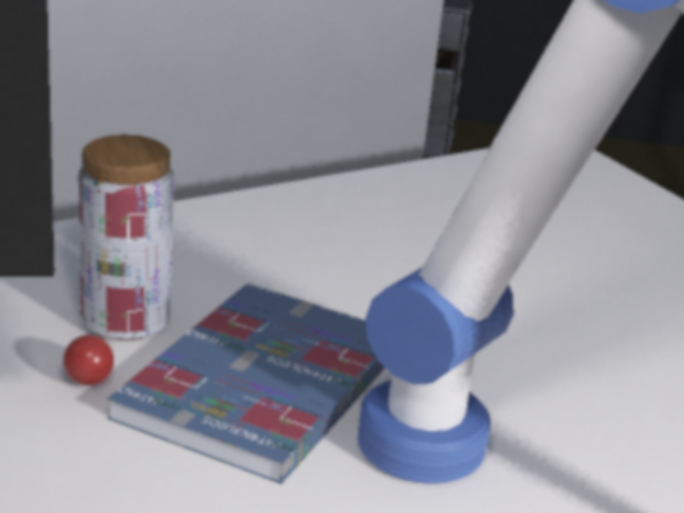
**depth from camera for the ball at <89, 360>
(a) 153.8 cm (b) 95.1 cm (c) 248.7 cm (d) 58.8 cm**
b

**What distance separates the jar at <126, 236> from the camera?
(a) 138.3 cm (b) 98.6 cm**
b

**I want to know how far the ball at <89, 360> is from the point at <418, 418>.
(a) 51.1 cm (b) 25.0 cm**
b

